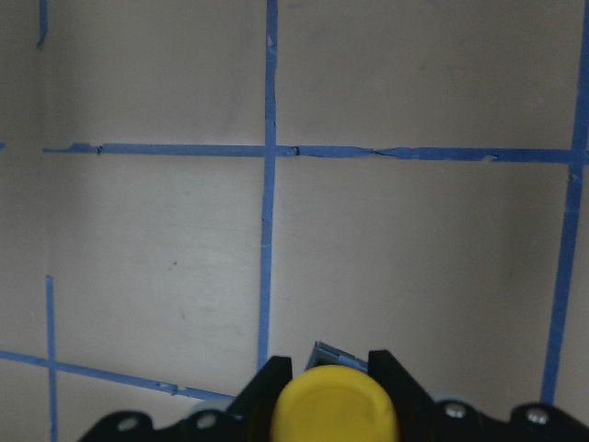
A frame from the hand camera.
point (393, 295) distance from lens: 36.0 centimeters.
point (550, 340) observed depth: 33.0 centimeters.
point (528, 197) depth estimate: 32.3 centimeters.
camera range to point (231, 41): 37.5 centimeters.
